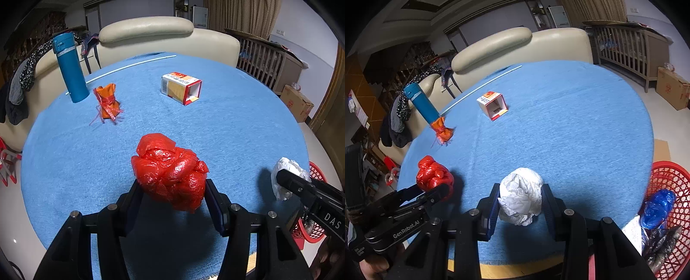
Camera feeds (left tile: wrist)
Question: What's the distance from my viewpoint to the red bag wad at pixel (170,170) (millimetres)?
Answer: 98

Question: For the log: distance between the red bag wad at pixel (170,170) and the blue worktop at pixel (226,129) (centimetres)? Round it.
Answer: 17

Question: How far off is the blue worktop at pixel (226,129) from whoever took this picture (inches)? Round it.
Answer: 9

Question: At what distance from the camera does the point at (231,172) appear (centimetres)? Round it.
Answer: 17

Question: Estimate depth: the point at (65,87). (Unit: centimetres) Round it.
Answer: 57

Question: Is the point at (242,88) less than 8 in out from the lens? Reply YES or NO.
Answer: NO

